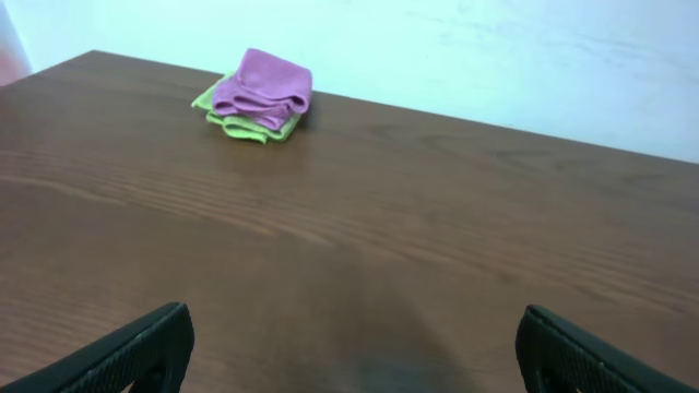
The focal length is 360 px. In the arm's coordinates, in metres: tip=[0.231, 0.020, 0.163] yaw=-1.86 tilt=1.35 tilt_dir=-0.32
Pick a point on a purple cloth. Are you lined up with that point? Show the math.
Purple cloth: pixel (265, 92)
Spot straight below the gripper: below the image
Offset right in the image: about -0.096 m
Offset up in the image: about 0.382 m
Image right, in the arm's axes = (cos(yaw), sin(yaw)) = (cos(-1.86), sin(-1.86)) = (-0.285, -0.958)
Image up, in the arm's axes = (-sin(yaw), cos(yaw)) = (0.958, -0.285)
Move = offset right * image right + offset up * image up = -0.096 * (-0.285, -0.958) + 0.382 * (0.958, -0.285) = (0.393, -0.017) m
Target = tip + move = (0.231, 0.020) + (0.393, -0.017) = (0.624, 0.003) m
Distance to move = sqrt(0.393^2 + (-0.017)^2) = 0.393 m
Lined up (within 0.02 m)? 0.393 >= 0.02, so no
